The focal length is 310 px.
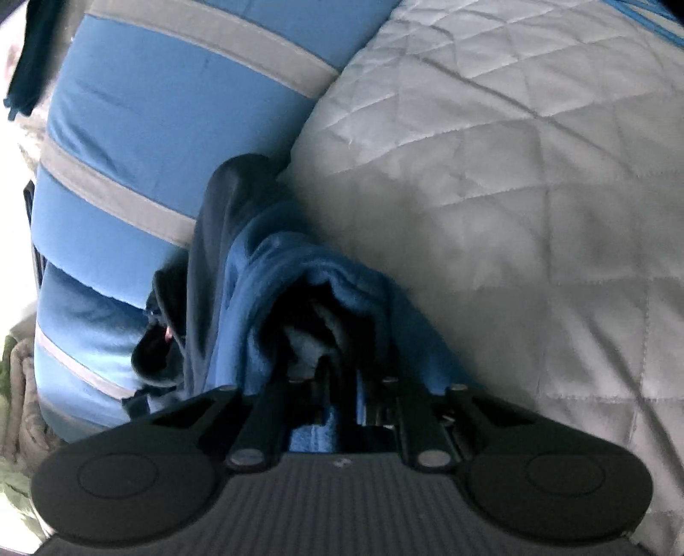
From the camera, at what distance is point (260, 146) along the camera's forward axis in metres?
0.29

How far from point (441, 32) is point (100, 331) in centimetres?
56.4

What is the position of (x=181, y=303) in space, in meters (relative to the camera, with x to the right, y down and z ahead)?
(-0.168, 0.014, 0.310)

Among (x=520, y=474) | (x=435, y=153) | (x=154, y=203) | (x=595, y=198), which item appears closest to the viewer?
(x=520, y=474)

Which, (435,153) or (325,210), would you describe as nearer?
(435,153)

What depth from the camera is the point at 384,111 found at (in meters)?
0.19

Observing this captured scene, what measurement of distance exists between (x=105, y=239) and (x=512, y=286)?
1.357ft

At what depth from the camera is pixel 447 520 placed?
0.04 meters

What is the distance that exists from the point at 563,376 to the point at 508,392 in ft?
0.08

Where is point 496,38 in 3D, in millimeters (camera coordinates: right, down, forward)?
(99, -160, 137)

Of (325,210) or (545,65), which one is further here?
(325,210)

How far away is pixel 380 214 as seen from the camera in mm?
188

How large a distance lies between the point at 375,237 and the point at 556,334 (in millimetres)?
117

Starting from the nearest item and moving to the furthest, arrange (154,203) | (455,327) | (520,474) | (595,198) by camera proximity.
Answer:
(520,474)
(595,198)
(455,327)
(154,203)

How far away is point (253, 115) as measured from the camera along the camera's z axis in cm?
26.4

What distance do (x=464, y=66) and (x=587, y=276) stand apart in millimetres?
148

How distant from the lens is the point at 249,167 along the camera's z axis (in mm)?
232

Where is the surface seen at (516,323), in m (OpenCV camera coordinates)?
(0.072, 0.013, 0.118)

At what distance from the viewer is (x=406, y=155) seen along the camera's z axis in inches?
6.95

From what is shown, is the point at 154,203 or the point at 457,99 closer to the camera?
the point at 457,99

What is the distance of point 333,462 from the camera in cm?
5.5

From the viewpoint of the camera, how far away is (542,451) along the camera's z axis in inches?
2.00

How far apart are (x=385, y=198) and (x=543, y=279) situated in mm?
106
